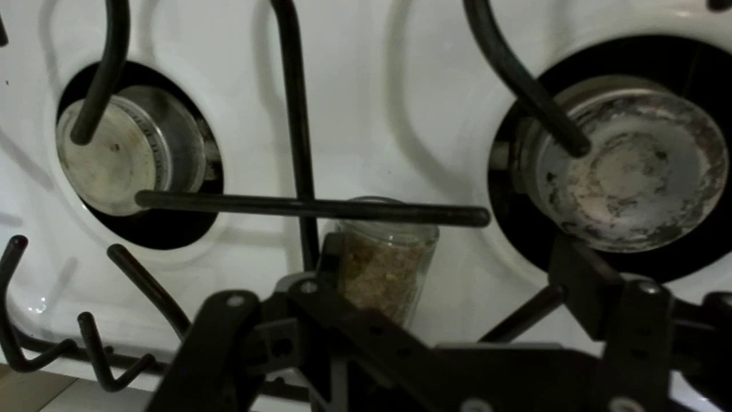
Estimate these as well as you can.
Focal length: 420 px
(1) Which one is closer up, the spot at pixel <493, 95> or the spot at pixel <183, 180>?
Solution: spot at pixel <493, 95>
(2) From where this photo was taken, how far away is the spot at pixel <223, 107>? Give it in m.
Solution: 0.20
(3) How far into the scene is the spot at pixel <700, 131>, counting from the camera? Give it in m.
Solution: 0.14
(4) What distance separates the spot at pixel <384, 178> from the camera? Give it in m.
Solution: 0.19
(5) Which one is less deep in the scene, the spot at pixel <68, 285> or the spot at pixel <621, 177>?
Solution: spot at pixel <621, 177>
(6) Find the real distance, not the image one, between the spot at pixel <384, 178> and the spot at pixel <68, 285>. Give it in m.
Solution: 0.22
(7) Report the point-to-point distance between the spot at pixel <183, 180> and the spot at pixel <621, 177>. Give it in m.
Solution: 0.20
